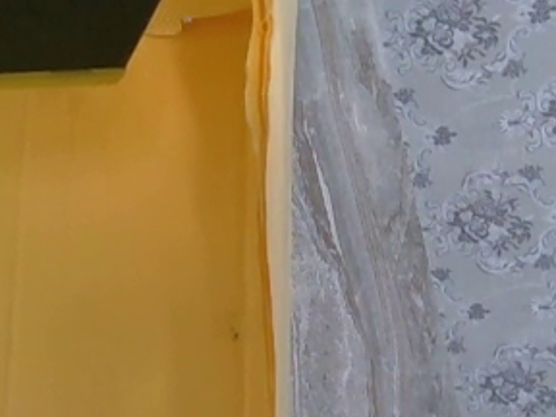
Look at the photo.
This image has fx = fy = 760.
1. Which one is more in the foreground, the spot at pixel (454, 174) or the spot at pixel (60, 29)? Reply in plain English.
The spot at pixel (60, 29) is in front.
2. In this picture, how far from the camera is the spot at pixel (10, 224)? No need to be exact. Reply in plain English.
The spot at pixel (10, 224) sits about 13 centimeters away.
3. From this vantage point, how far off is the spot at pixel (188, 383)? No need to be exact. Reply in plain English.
Roughly 13 centimeters.
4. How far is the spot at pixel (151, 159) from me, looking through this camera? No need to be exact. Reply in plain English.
Looks like 14 centimeters.
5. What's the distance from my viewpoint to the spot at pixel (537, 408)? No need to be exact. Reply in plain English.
Estimated at 48 centimeters.
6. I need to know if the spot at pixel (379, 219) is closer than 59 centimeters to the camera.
yes
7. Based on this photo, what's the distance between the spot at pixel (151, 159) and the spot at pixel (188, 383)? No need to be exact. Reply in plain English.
That's roughly 4 centimeters.
